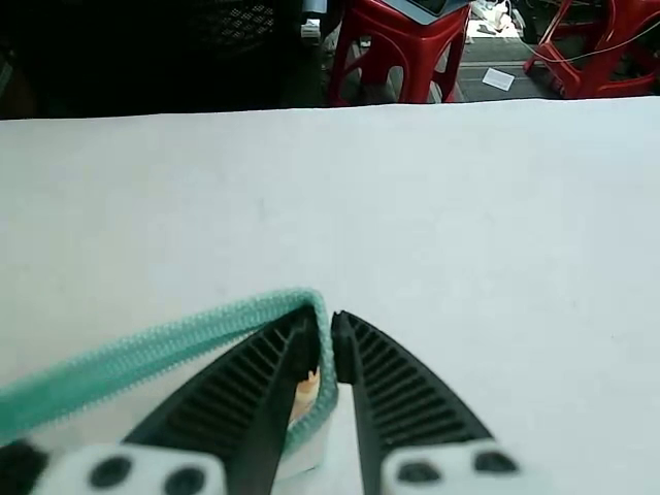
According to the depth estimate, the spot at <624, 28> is 1.250m from the camera.
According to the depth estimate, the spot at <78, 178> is 0.316m from the camera.
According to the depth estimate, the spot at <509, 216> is 0.332m from the camera.
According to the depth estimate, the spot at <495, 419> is 0.278m from the camera.
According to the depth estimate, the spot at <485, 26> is 1.628m from the camera.
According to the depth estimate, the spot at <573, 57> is 1.506m from the camera.
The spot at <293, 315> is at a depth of 0.135m.
